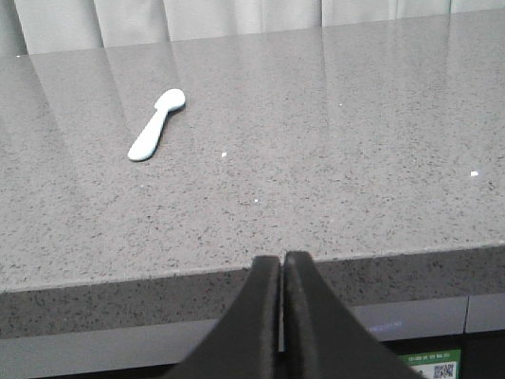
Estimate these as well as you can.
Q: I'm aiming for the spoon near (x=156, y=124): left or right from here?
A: left
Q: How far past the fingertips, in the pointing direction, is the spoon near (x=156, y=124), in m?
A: 0.350
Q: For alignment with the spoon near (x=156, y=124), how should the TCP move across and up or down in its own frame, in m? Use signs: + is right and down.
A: -0.113, 0.061
